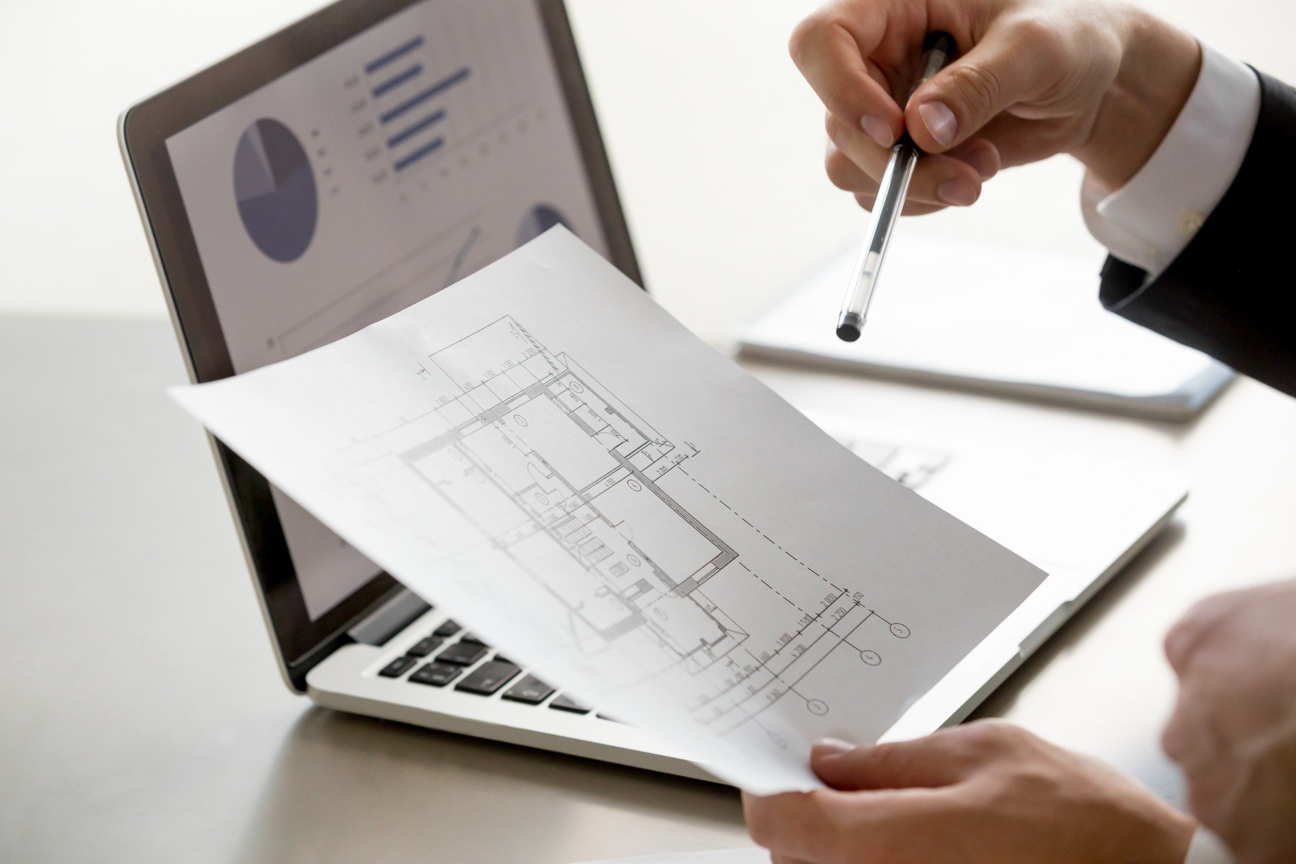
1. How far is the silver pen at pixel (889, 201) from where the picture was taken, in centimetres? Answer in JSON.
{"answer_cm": 63}
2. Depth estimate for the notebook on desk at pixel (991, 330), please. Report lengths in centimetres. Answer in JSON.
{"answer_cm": 84}
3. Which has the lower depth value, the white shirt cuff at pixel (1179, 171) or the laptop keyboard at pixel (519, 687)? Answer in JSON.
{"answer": "laptop keyboard"}
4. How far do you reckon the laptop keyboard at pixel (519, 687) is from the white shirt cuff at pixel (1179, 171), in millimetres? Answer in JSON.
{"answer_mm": 344}
